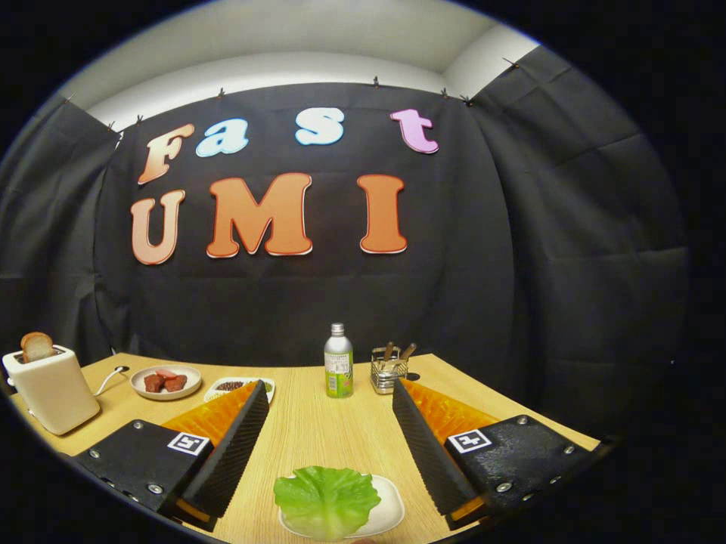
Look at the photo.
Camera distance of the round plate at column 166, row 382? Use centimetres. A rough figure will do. 41cm
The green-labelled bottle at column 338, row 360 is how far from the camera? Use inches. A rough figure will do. 20in
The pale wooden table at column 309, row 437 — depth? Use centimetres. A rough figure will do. 34cm
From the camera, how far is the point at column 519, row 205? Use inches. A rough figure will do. 34in
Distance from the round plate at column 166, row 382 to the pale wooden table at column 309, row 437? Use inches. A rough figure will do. 16in
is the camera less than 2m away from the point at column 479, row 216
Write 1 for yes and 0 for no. 1
